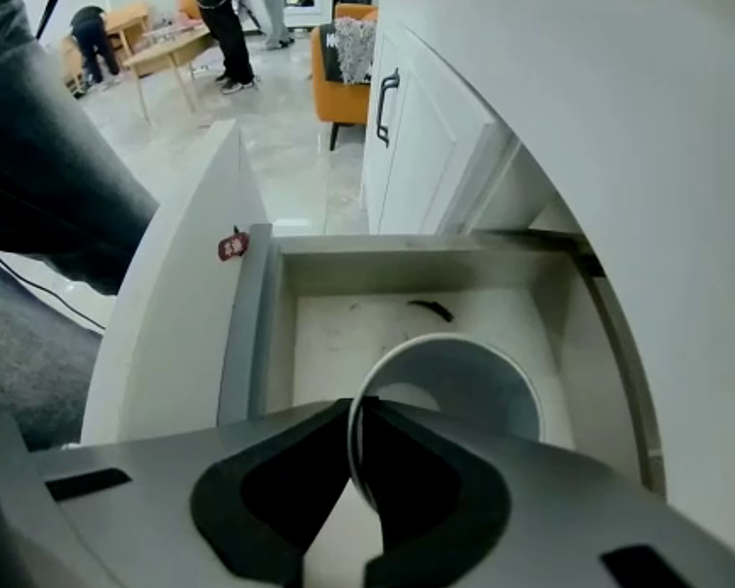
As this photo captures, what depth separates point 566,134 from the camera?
0.069m

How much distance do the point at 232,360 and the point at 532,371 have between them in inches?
8.30

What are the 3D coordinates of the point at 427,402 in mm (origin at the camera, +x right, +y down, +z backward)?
(33, 59, -131)

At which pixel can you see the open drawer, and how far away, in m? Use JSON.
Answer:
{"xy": [331, 338], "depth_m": 0.187}

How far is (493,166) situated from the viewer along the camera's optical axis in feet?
0.451

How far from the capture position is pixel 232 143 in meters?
0.104

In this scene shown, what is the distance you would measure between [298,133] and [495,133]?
4.547ft

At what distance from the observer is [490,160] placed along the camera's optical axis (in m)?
0.134

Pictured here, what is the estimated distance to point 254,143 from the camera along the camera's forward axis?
1.124 meters

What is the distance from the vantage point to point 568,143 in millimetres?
70

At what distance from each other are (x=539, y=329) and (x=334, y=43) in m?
1.087

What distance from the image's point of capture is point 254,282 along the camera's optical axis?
120mm

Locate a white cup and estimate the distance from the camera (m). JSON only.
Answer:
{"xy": [471, 378], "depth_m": 0.117}

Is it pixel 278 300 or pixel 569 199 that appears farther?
pixel 278 300

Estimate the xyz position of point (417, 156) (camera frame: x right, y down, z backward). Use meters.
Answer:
(0.056, -0.152, -0.254)

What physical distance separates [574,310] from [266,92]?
2.091 metres

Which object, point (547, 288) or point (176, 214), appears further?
point (547, 288)

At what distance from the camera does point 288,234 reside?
35.12 inches

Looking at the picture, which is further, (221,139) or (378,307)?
(378,307)
